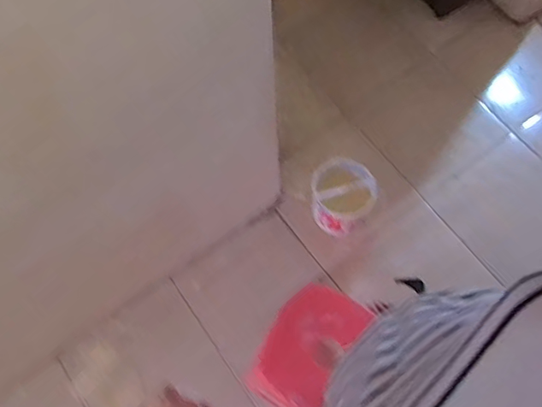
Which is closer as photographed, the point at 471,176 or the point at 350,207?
the point at 350,207

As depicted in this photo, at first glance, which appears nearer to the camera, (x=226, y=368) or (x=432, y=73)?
(x=226, y=368)

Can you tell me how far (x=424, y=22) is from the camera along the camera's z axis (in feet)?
6.211

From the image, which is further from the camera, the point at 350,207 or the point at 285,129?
the point at 285,129

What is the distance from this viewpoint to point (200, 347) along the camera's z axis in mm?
1527

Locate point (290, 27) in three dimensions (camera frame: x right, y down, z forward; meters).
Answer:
(0.066, -0.602, 1.700)

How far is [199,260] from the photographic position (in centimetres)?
155.7

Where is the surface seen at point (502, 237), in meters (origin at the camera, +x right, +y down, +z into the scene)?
(0.743, 0.108, 1.593)

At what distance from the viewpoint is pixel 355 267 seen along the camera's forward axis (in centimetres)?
160.2

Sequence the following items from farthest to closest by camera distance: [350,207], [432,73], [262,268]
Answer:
[432,73] > [262,268] > [350,207]

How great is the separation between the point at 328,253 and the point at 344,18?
2.829 ft

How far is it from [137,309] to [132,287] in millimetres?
72

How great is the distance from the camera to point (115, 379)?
154.1 cm

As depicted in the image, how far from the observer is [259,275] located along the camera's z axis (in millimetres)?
1569

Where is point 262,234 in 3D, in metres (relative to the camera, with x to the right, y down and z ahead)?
(-0.026, 0.099, 1.578)

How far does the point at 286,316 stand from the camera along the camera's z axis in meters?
1.069

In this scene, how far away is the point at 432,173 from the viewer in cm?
165.8

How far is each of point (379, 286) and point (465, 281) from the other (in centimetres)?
26.9

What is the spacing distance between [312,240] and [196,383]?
56.6cm

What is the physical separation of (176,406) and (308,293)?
1.611ft

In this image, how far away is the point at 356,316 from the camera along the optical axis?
3.473ft

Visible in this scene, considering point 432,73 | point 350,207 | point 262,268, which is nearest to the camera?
point 350,207

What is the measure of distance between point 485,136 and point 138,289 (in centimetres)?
125.2
